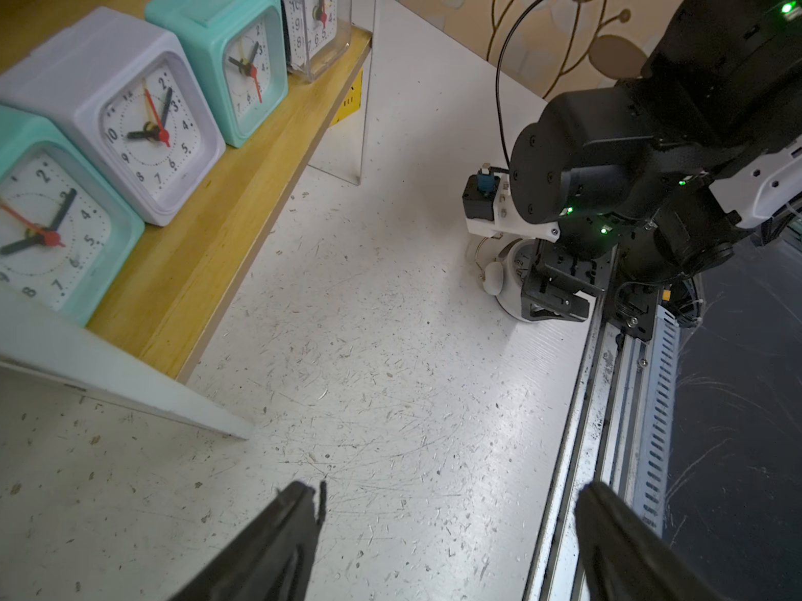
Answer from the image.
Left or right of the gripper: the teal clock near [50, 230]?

left

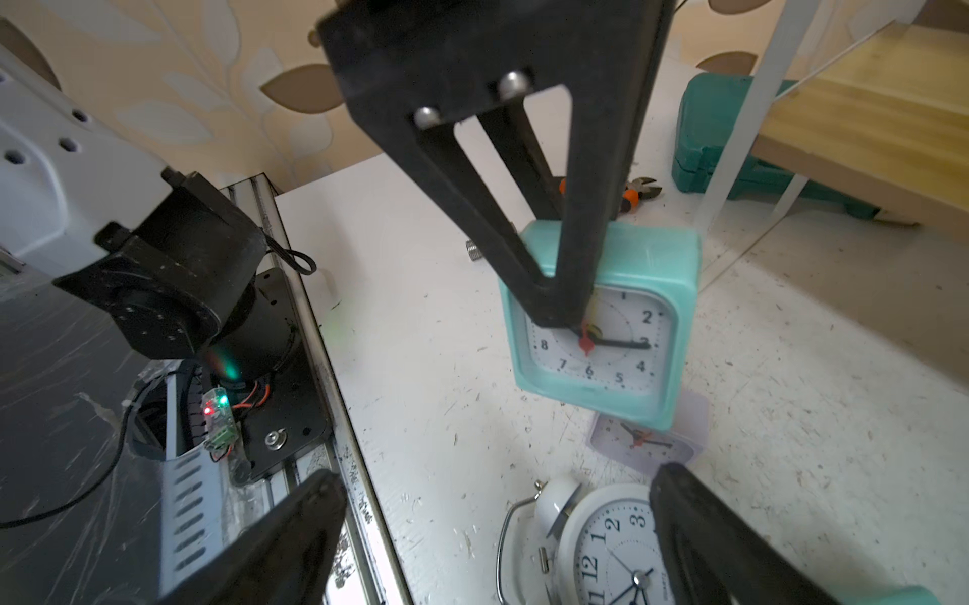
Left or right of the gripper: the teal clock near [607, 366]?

right

